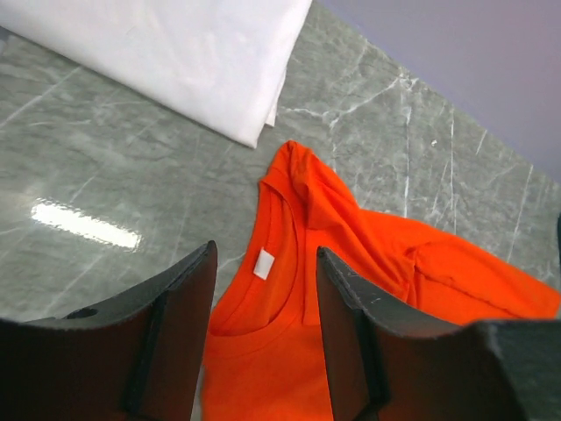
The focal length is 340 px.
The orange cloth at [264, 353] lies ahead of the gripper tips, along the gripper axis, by twenty-eight millimetres.
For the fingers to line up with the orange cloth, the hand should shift ten millimetres left.
